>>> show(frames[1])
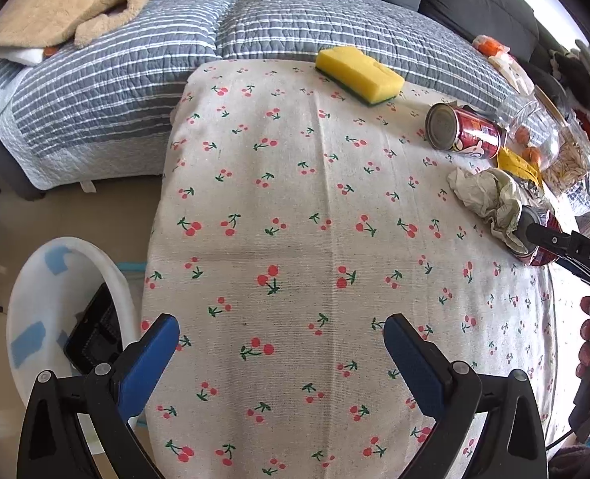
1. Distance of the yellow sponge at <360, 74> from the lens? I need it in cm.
Its depth is about 19.6 centimeters.
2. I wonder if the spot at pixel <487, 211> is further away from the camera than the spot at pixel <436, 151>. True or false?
false
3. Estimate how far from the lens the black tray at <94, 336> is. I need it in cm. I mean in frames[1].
20.5 centimeters from the camera.
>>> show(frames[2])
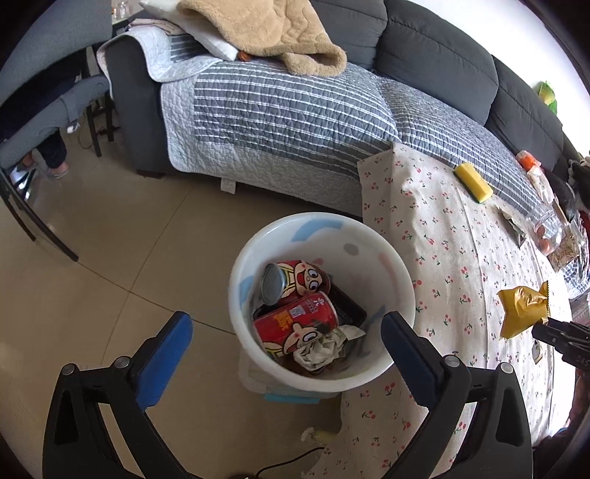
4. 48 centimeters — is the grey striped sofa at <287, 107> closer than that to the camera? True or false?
true
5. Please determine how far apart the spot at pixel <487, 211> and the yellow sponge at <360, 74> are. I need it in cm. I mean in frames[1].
Around 17.6 centimeters, point to point.
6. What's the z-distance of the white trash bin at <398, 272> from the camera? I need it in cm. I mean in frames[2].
About 22.0 centimeters.
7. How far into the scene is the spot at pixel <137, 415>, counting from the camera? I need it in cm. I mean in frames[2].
3.9 centimeters or so.
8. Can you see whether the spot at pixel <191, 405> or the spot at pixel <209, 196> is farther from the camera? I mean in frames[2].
The spot at pixel <209, 196> is more distant.
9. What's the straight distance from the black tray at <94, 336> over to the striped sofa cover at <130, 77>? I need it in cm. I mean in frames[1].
That's roughly 34.5 centimeters.
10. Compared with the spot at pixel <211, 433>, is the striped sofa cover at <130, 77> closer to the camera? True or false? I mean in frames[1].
false
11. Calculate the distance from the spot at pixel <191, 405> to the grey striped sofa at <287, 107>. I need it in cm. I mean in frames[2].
It comes to 62.4 centimeters.
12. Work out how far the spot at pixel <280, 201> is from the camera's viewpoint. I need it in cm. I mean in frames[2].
It's about 65.8 centimeters away.
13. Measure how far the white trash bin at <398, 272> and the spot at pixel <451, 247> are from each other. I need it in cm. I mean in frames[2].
I get 10.7 centimeters.
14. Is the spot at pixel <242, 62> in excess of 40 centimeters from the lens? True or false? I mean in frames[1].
false
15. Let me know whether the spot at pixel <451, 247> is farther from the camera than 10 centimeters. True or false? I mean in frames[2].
true
